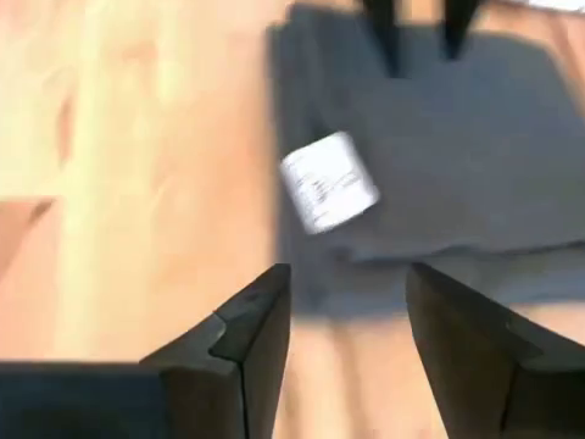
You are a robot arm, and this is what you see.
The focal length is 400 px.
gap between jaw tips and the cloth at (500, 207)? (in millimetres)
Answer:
Roughly 207 mm.
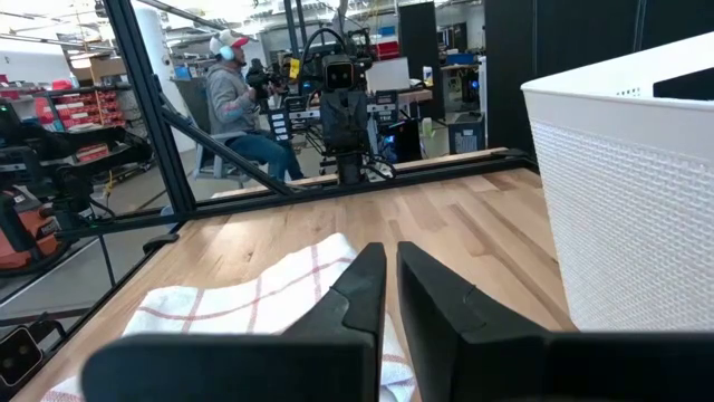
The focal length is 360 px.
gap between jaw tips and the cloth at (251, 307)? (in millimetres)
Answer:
Roughly 254 mm.
